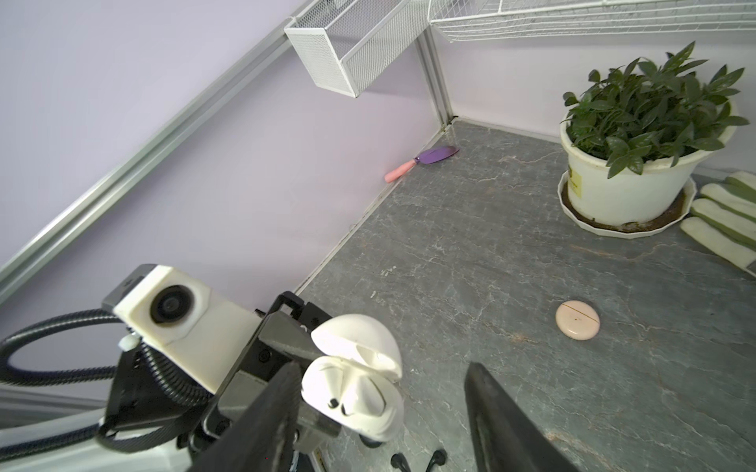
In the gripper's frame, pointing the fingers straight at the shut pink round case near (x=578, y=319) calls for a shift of 26.9 cm right and 18.1 cm down.
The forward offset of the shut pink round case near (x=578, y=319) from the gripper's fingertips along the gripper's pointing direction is 20.4 cm.
